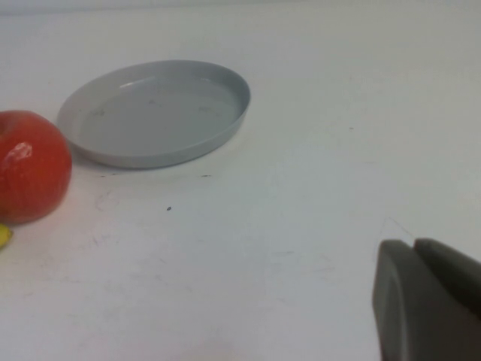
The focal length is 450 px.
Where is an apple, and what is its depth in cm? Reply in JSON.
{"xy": [30, 166], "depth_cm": 31.2}
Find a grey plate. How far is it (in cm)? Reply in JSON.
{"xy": [158, 109], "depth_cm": 45.8}
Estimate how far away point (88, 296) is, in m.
0.28
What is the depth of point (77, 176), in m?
0.39
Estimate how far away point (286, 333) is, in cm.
25.6
